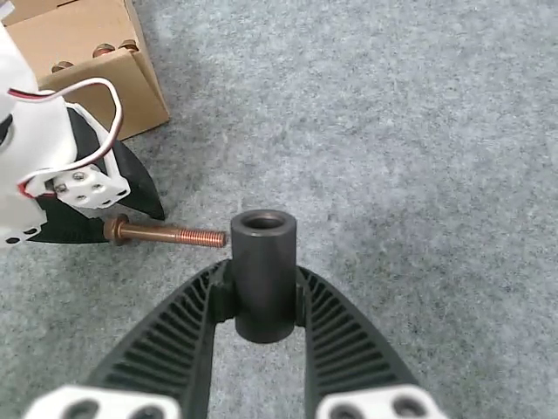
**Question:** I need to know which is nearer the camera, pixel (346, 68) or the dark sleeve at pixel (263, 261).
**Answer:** The dark sleeve at pixel (263, 261).

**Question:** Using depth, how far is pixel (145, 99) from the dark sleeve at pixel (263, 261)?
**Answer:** ~7.8 inches.

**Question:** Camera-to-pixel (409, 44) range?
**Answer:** ~12.1 inches.

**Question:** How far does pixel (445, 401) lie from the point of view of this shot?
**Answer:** ~7.9 inches.

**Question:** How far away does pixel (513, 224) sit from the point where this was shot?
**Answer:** ~9.3 inches.

